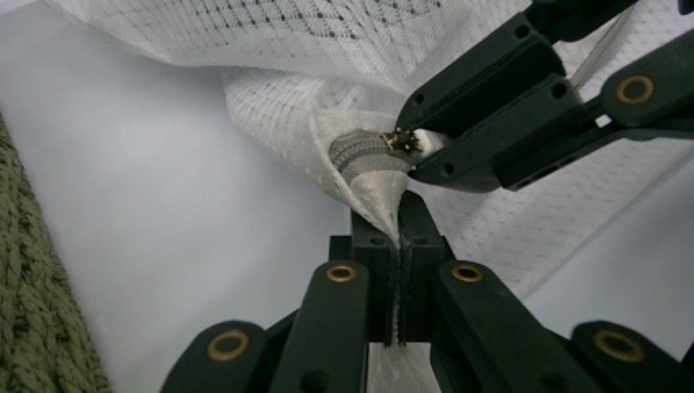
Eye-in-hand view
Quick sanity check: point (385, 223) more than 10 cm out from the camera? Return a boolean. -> false
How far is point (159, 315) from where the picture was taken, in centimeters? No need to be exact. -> I'd say 13 cm.
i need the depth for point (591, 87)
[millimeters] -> It's roughly 183 mm from the lens.
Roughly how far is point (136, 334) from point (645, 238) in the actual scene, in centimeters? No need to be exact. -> They're about 20 cm apart.
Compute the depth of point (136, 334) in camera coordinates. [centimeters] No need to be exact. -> About 13 cm from the camera.
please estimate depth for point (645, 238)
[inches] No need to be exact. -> It's about 5 in away.
